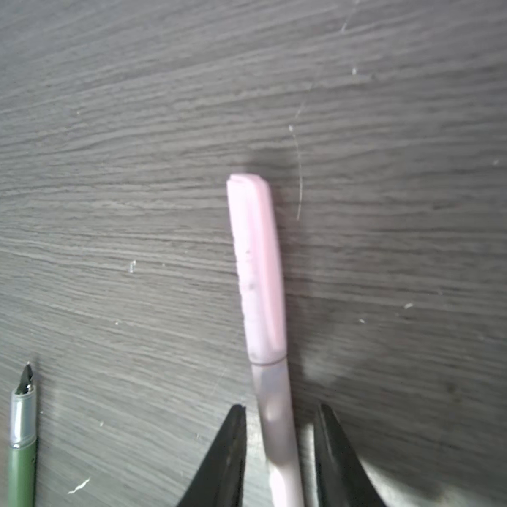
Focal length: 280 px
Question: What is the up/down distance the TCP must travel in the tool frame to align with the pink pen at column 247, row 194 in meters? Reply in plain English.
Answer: It's 0.066 metres up.

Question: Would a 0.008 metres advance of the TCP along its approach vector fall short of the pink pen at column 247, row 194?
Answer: yep

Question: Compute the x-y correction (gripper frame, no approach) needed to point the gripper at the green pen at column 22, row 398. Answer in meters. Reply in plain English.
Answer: Go 0.147 metres left and 0.049 metres down.

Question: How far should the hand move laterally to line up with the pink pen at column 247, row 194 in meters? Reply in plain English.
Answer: Looks like 0.012 metres left.

